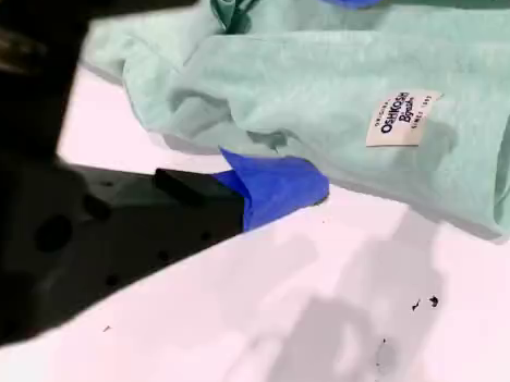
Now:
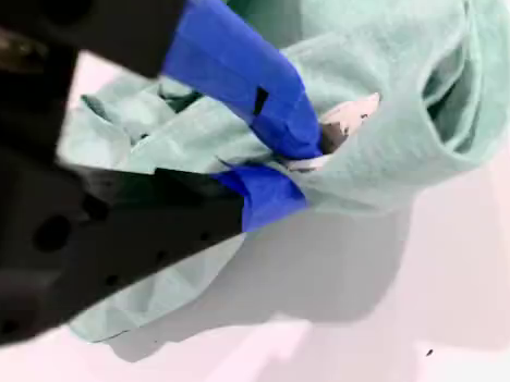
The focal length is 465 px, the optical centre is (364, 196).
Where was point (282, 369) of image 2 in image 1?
[456, 286]
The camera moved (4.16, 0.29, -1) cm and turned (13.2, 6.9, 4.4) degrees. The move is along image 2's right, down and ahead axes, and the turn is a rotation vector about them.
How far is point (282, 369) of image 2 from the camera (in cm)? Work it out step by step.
Match in image 1: (456, 286)
Lens distortion: too large to triangulate
Estimated depth ~ 15.2 cm
